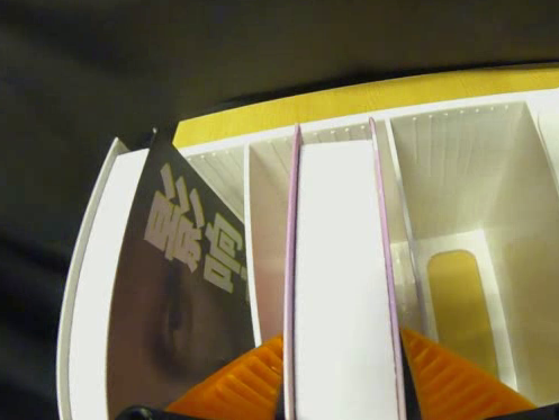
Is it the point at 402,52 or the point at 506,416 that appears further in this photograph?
the point at 402,52

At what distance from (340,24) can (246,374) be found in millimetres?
359

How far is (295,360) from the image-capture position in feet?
0.349

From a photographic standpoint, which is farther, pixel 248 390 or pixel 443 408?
pixel 248 390

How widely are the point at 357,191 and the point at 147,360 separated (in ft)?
0.360

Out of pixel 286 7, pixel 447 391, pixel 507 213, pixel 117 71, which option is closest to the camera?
pixel 447 391

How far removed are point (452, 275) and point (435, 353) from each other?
197 millimetres

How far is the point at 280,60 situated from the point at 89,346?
38.1 cm

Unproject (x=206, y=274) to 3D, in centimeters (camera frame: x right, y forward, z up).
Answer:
(-3.7, 17.6, -3.6)

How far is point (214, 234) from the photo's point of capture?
19.3 cm

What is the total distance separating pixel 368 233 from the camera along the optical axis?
13.0cm

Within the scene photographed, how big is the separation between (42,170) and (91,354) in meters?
0.438

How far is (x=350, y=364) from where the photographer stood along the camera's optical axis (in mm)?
102

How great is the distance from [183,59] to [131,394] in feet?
1.287

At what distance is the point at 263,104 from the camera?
0.480 metres

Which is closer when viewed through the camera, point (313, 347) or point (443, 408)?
point (443, 408)

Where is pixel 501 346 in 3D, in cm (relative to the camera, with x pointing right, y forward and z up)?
(17.6, 23.9, -13.5)

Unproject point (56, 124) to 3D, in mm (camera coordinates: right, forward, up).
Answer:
(-311, 411, 121)

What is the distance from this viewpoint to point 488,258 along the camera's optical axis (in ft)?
0.895

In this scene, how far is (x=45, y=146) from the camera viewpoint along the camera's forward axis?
0.415m

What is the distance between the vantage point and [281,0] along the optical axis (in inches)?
11.60

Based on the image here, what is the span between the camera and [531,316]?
0.620 feet

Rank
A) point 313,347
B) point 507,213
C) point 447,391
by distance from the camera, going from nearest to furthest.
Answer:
point 447,391 < point 313,347 < point 507,213
